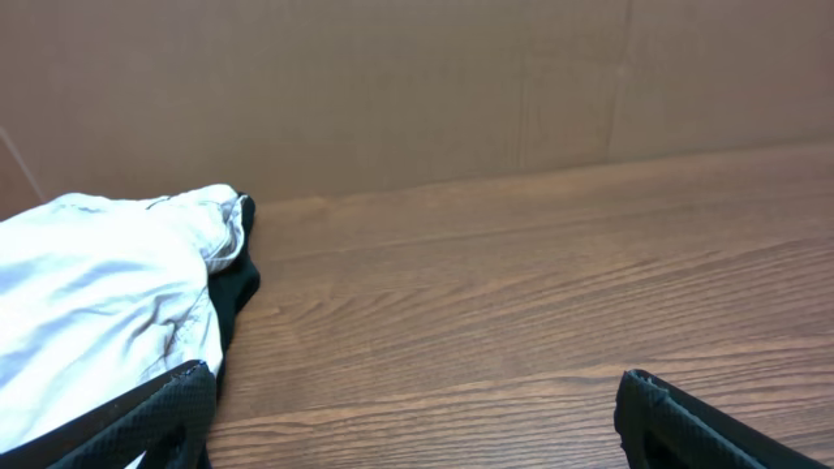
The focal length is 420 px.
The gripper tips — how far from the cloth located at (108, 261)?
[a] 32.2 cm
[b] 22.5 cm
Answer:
[a]
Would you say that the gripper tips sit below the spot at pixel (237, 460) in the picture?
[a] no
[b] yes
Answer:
[a]
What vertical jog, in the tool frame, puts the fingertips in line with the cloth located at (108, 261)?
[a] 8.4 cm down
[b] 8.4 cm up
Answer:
[a]
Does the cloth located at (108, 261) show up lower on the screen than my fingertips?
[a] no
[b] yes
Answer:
[a]
